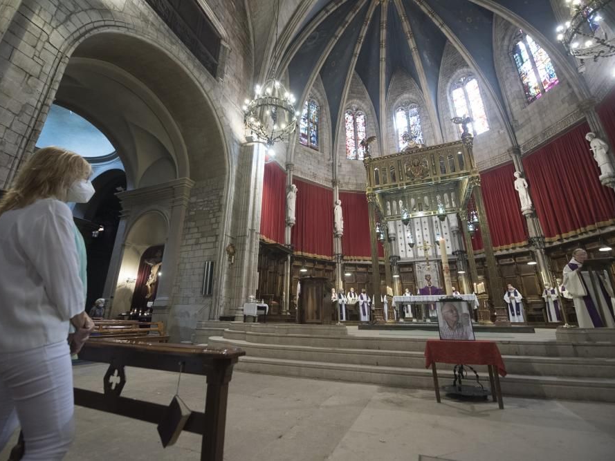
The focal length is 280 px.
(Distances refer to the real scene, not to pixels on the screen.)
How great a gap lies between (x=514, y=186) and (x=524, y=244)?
8.87 feet

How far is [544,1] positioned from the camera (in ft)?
35.6

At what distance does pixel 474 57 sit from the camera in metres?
14.3

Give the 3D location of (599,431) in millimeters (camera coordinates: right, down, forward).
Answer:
(2288, 1578, 2224)

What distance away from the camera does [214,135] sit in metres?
9.32

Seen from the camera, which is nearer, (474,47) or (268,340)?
(268,340)

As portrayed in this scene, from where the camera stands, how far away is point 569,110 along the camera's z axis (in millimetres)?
10816

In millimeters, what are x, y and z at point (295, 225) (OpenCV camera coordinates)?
(-608, -251, 14119)

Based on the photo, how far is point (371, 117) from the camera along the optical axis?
17688mm

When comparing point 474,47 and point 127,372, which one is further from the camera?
point 474,47

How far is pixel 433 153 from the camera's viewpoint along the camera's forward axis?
843 cm

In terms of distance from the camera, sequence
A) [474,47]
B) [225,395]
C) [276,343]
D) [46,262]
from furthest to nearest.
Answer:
[474,47], [276,343], [225,395], [46,262]

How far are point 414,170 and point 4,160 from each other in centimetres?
880

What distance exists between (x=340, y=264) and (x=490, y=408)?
37.9 feet

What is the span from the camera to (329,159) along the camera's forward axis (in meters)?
16.4

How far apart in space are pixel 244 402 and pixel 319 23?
1575 centimetres

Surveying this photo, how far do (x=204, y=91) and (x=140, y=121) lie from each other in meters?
3.12

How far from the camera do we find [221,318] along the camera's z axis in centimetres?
799

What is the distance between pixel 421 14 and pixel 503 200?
1108cm

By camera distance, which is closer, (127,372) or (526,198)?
(127,372)

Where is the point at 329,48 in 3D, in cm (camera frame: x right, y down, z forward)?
(113, -939, 1444)

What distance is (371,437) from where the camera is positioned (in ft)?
6.85

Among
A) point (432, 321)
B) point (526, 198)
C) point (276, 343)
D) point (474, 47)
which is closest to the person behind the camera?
point (276, 343)
